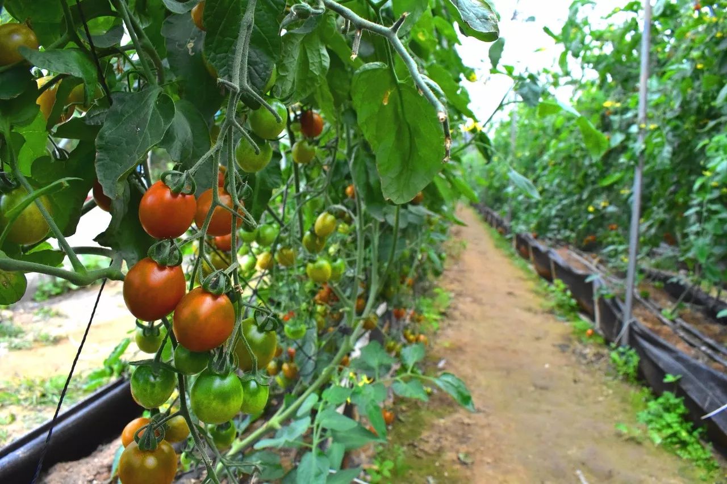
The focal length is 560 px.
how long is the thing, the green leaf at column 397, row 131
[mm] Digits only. 99
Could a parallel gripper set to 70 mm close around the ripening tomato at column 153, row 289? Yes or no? yes
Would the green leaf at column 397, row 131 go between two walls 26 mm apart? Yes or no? no
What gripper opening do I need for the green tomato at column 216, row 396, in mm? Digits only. 32
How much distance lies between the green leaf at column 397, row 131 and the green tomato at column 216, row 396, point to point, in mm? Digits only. 221
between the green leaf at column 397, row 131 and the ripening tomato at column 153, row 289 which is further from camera green leaf
